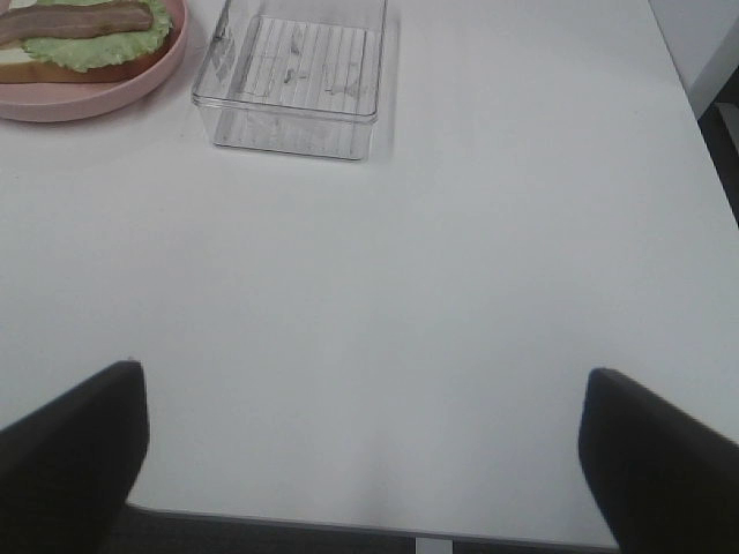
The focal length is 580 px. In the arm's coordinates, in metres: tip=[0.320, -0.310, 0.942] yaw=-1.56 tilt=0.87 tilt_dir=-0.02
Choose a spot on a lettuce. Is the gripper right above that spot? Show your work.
Lettuce: at (77, 54)
Going straight down, the gripper lands at: (347, 509)
Error right in the picture ≈ -0.211 m
Error up in the picture ≈ 0.323 m
Picture right, in the arm's axes = (cos(yaw), sin(yaw)) = (cos(-1.56), sin(-1.56)) = (0.011, -1.000)
Picture up, in the arm's axes = (-sin(yaw), cos(yaw)) = (1.000, 0.011)
Move = error right * picture right + error up * picture up = -0.211 * (0.011, -1.000) + 0.323 * (1.000, 0.011) = (0.321, 0.215) m
New position = tip + move = (0.320, -0.310) + (0.321, 0.215) = (0.641, -0.095) m
Distance to move = sqrt(0.321^2 + 0.215^2) = 0.386 m
Lined up (within 0.02 m)? 0.386 >= 0.02, so no
